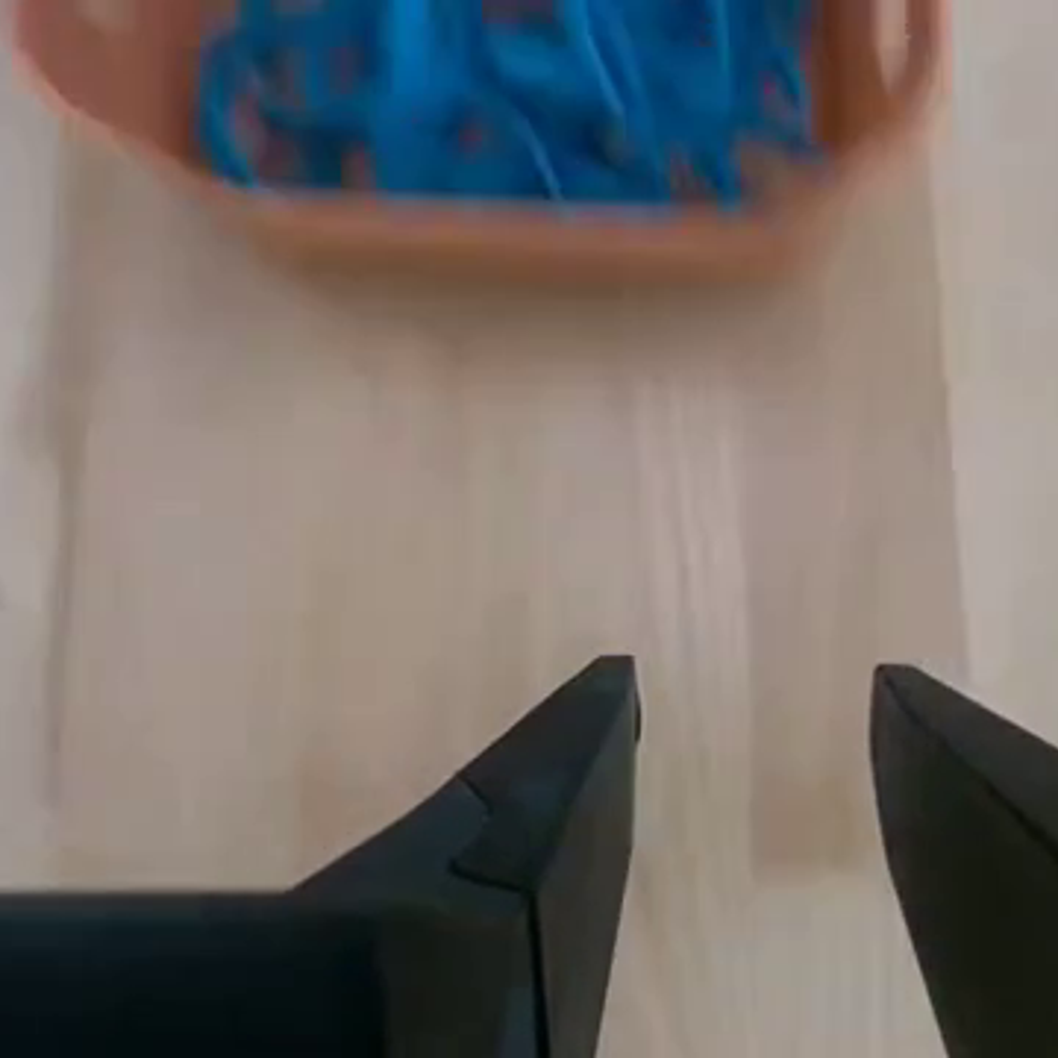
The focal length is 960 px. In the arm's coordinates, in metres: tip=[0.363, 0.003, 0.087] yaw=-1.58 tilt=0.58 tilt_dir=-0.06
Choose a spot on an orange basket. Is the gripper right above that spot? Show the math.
Orange basket: pixel (465, 236)
Going straight down, the gripper lands at: (708, 718)
Gap right in the picture ~ -0.049 m
Gap up in the picture ~ 0.089 m
Picture right, in the arm's axes = (cos(yaw), sin(yaw)) = (cos(-1.58), sin(-1.58)) = (-0.009, -1.000)
Picture up, in the arm's axes = (-sin(yaw), cos(yaw)) = (1.000, -0.009)
Move = gap right * picture right + gap up * picture up = -0.049 * (-0.009, -1.000) + 0.089 * (1.000, -0.009) = (0.089, 0.048) m
Target = tip + move = (0.363, 0.003) + (0.089, 0.048) = (0.452, 0.051) m
Length of the move = sqrt(0.089**2 + 0.048**2) = 0.101 m
Lined up (within 0.02 m)? 0.101 >= 0.02, so no
